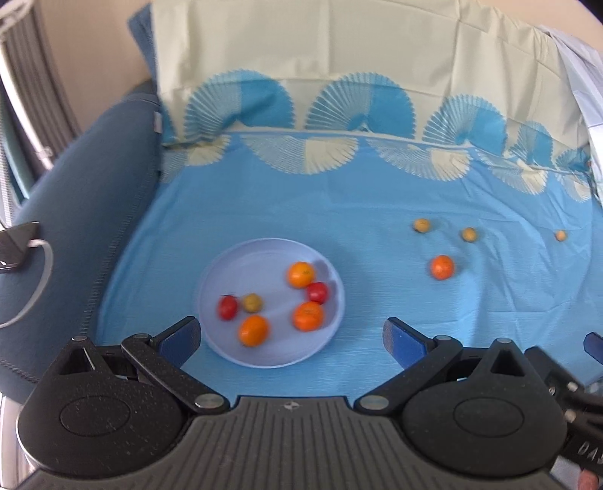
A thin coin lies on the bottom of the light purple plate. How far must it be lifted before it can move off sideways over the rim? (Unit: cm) 2
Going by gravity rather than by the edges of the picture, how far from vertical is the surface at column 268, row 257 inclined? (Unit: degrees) 76
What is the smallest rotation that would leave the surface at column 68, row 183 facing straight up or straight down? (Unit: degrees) 26
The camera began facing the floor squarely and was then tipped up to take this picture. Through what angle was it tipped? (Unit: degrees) 37
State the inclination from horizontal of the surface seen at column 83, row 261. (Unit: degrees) 83
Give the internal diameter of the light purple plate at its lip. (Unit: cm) 18
